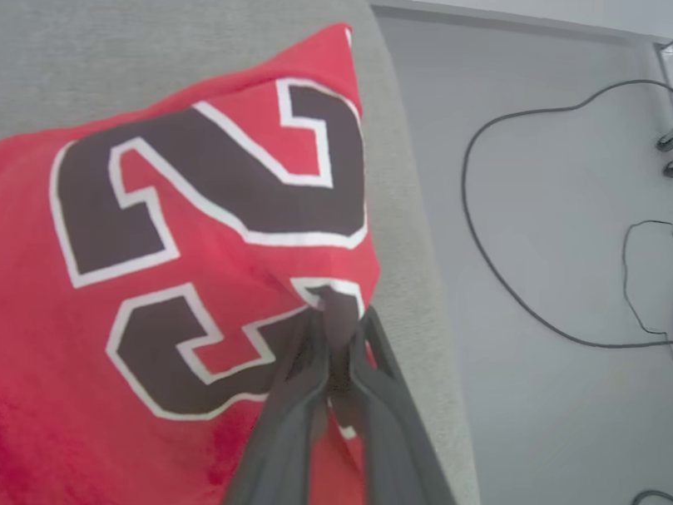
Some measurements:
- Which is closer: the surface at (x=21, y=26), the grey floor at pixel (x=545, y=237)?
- The surface at (x=21, y=26)
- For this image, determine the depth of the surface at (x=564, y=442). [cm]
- Around 71.0cm
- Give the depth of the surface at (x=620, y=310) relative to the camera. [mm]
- Around 795mm
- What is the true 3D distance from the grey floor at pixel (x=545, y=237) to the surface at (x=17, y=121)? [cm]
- Around 78.7cm
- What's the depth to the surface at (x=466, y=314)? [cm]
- Around 68.1cm
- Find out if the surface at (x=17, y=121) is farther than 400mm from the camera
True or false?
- False
